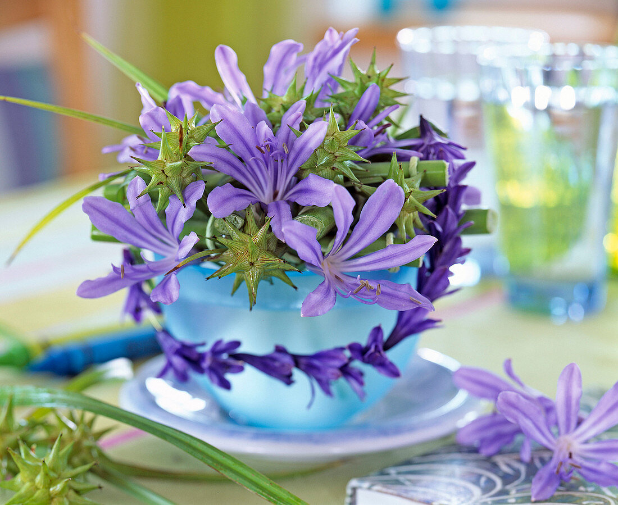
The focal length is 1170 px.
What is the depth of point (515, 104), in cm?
65.5
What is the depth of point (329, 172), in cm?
39.5
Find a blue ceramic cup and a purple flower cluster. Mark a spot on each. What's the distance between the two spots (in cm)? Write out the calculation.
Blue ceramic cup: at (287, 332), depth ≈ 43.8 cm
Purple flower cluster: at (278, 198), depth ≈ 40.3 cm
Difference across the image ≈ 4.9 cm
Depth difference = 43.8 - 40.3 = 3.5 cm
Distance = √(difference across the image² + depth difference²) = √(4.9² + 3.5²) = 6.0 cm
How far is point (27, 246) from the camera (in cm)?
81.7
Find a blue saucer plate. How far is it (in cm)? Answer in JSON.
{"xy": [359, 435], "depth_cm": 44.4}
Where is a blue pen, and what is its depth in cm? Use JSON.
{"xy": [97, 351], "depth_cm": 57.4}
